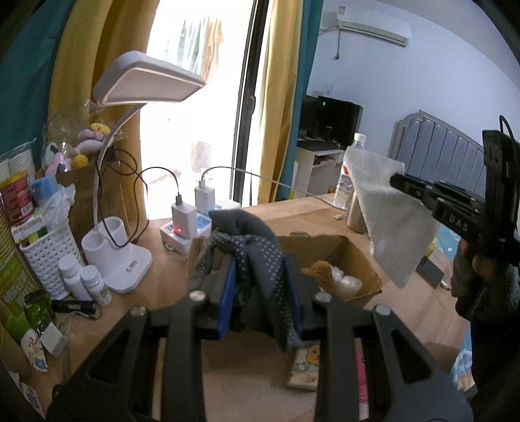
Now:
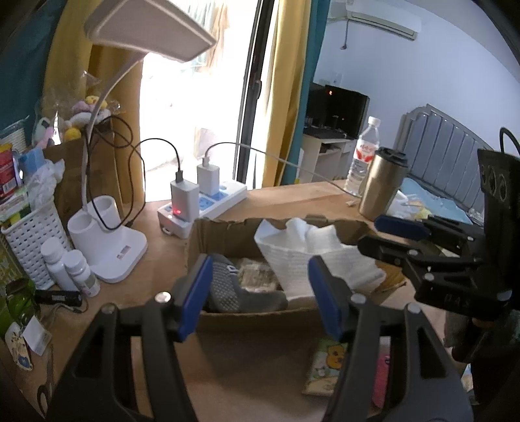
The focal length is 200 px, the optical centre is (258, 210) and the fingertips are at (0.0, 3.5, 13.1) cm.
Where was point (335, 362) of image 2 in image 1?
[314, 359]
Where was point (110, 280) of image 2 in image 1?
[121, 291]
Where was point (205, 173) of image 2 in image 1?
[202, 194]
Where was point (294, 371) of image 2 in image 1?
[279, 366]
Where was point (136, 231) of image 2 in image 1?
[142, 247]
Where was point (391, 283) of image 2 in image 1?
[368, 291]
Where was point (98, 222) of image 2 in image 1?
[109, 240]
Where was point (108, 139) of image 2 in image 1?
[115, 167]
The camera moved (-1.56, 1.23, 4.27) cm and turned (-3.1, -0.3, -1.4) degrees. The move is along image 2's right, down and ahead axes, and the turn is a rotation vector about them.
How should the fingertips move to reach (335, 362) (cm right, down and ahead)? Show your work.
Same point in image 1: (314, 359)
Lens distortion: too large to triangulate
Depth ≈ 14.6 cm
Right of the camera ≈ 7.7 cm
Down from the camera ≈ 15.3 cm
Offset = (right, down, depth) − fingertips = (7.7, 15.3, 14.6) − (0.0, 3.5, 13.1) = (7.7, 11.8, 1.5) cm
Between the fingers? no
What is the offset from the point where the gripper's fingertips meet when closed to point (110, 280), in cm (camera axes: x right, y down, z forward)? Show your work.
Same point in image 1: (121, 291)
Lens distortion: large, but it has little effect on this depth
Without the rotation = (121, 291) rotated by (3.1, 0.3, 1.4) degrees = (123, 275)
Disparity in x = 123 − 110 = 13 px
Pixels from centre = 123 − 258 = -135 px
Depth = (focal length × move right − pixels from centre × move ahead) ÷ disparity = (200 × (-1.56) − (-135) × 4.27) ÷ 13 = (-312 − (-576.45)) ÷ 13 = 264.45 ÷ 13 = 20.3 cm
Right of the camera ≈ -20.0 cm
Down from the camera ≈ 9.6 cm
Offset = (right, down, depth) − fingertips = (-20.0, 9.6, 20.3) − (0.0, 3.5, 13.1) = (-20.0, 6.1, 7.2) cm
Between the fingers? no
